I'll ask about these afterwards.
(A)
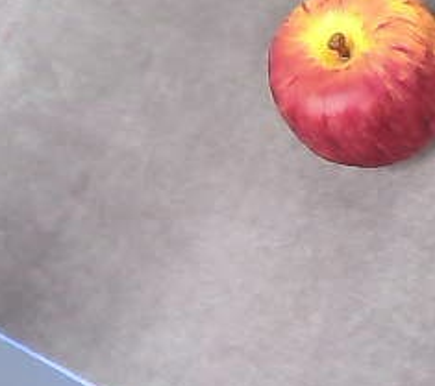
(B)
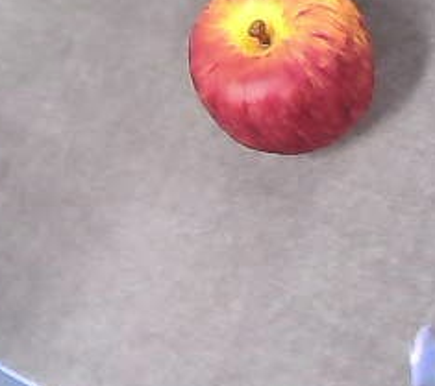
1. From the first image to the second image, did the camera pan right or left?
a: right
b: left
a
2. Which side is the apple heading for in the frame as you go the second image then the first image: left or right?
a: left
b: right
b
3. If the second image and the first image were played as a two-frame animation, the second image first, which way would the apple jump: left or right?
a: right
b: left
a
